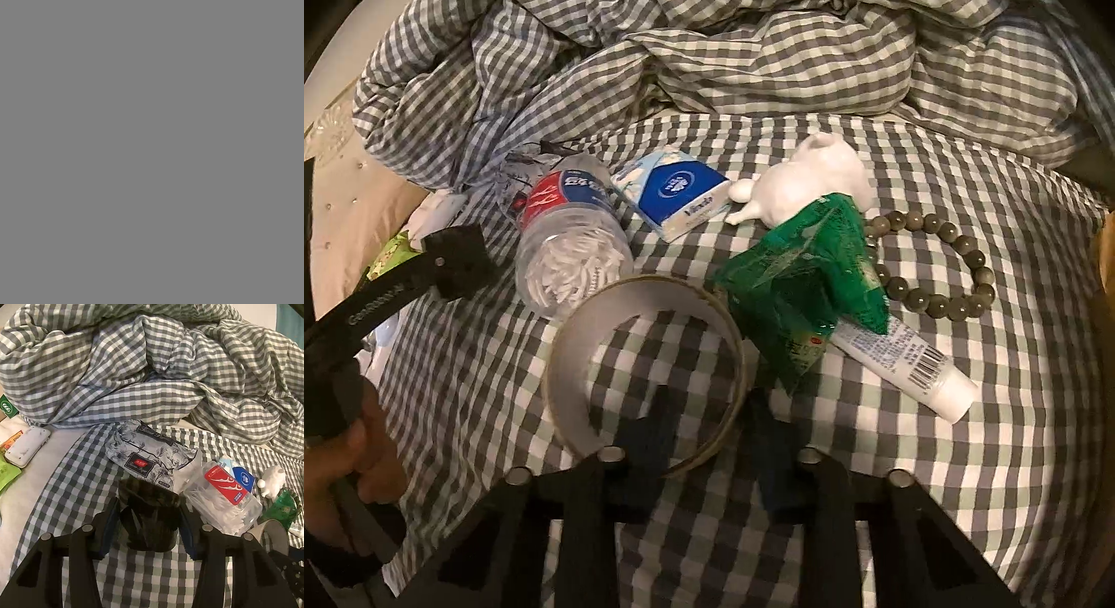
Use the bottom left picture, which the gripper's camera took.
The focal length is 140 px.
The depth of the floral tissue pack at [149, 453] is 0.20m.
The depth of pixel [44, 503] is 0.14m.
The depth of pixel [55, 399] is 0.19m.
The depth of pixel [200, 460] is 0.17m.
